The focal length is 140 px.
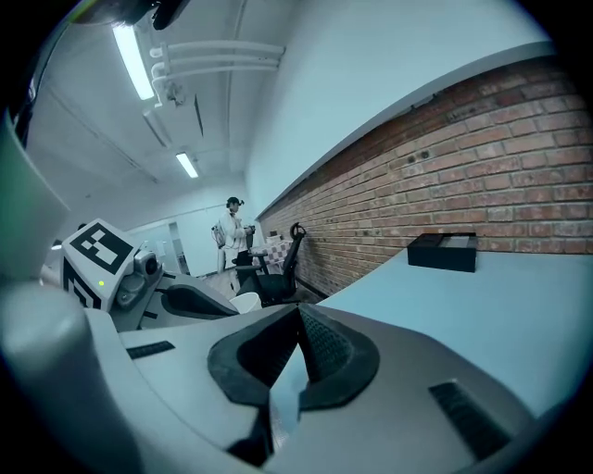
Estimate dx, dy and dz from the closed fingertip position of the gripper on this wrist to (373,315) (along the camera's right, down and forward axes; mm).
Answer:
(199, 150, 196)

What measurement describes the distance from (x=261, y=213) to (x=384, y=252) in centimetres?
292.1

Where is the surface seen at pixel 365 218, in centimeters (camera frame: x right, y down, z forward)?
(44.1, -10.9, 86.5)

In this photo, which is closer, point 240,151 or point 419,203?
point 419,203

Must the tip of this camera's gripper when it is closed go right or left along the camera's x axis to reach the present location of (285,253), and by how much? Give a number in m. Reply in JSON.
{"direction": "left", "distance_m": 0.178}

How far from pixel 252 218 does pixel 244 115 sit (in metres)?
2.971

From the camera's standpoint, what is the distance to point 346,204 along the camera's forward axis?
38.52 inches

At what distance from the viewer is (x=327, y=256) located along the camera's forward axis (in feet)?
4.546

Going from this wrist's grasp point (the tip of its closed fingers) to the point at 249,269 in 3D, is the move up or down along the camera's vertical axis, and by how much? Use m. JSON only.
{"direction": "down", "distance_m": 0.245}

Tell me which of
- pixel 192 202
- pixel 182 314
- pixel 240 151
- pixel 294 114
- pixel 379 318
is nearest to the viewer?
pixel 182 314

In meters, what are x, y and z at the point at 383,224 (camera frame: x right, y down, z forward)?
(0.502, -0.065, 0.754)

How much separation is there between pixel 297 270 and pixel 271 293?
3.373 feet

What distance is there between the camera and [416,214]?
0.563m

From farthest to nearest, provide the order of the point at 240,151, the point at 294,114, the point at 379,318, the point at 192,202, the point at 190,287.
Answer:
the point at 192,202
the point at 240,151
the point at 294,114
the point at 379,318
the point at 190,287

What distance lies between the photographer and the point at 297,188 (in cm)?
159.6

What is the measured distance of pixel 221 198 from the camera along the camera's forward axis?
3.994m

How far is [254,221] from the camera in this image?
4400mm

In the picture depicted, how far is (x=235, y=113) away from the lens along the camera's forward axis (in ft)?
5.941

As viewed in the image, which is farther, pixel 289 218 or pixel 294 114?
pixel 289 218

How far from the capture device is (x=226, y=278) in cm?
339.0

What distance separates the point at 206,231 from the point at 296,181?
3.762 m

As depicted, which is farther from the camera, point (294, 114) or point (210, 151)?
point (210, 151)

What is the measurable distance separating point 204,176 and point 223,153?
135.7 cm

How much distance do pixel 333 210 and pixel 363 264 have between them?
1.624ft

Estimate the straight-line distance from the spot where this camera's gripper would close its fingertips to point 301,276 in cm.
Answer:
215.9

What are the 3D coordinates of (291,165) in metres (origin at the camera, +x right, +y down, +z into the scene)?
(-0.071, -0.699, 1.300)

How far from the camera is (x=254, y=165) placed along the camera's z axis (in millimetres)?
2666
